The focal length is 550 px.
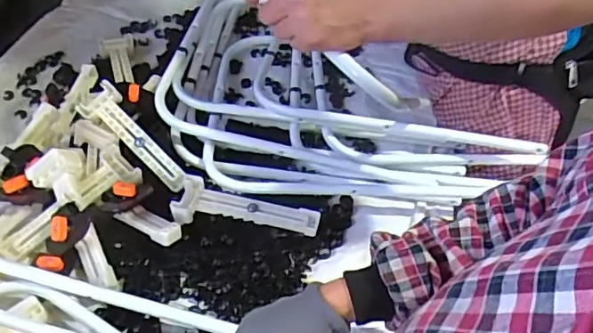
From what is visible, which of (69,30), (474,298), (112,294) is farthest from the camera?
(69,30)

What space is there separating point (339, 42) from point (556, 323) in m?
0.370

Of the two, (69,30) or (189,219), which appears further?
(69,30)

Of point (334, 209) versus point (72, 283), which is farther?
point (334, 209)

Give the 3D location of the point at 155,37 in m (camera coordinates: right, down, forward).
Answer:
(-0.277, -0.253, 1.074)

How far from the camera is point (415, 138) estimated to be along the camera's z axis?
2.829 feet

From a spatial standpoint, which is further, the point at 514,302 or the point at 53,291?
the point at 53,291

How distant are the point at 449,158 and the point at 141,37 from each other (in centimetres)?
63.7

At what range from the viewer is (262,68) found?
1022 millimetres

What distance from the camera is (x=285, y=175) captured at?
813mm

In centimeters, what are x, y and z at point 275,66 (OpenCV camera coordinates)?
(-3.9, -18.8, 102.3)

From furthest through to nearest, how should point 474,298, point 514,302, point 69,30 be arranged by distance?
point 69,30, point 474,298, point 514,302

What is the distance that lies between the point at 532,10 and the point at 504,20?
2.6 centimetres

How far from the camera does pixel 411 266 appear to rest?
1.449ft

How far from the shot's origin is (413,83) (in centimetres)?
100.0

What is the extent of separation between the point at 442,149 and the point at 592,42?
25.6cm

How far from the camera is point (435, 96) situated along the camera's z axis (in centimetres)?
85.5

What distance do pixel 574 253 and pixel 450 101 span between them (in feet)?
2.101

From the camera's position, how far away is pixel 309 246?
74.5 cm

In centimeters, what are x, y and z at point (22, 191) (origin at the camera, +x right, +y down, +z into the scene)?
(-36.9, 3.4, 73.7)

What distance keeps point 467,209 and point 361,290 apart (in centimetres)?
11.5

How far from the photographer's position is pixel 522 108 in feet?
2.618

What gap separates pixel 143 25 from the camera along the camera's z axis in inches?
43.41
